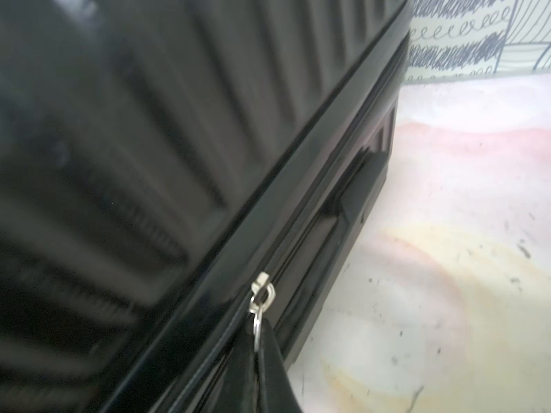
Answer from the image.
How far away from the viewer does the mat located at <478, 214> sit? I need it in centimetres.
19.8 centimetres.

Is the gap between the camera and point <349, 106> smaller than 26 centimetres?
yep

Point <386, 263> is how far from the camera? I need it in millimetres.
About 197 millimetres from the camera.

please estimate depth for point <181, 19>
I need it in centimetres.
About 5.1 centimetres from the camera.

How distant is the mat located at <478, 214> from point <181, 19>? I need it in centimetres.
Close to 23.5 centimetres.

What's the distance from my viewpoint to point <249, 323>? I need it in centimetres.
Depth: 8.8 centimetres.

